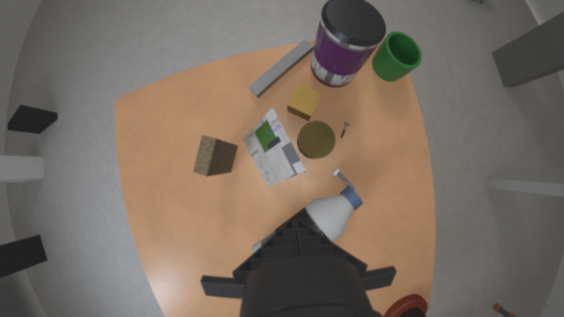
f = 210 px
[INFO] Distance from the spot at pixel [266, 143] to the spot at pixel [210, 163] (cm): 7.5
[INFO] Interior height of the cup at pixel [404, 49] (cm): 5.4
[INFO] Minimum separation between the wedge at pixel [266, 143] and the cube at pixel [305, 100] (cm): 2.0
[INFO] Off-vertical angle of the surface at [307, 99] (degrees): 90
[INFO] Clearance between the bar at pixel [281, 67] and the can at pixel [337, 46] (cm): 0.7
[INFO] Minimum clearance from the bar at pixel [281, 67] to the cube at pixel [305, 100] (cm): 3.1
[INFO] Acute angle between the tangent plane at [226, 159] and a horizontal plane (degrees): 90
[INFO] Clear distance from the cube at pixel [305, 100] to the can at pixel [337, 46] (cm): 2.5
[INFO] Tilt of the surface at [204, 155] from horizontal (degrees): 0
